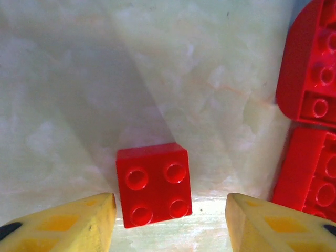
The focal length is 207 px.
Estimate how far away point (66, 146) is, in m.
0.099
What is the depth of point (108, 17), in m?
0.097
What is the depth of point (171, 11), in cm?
10.3
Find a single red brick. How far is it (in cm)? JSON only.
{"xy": [153, 184], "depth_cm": 9.0}
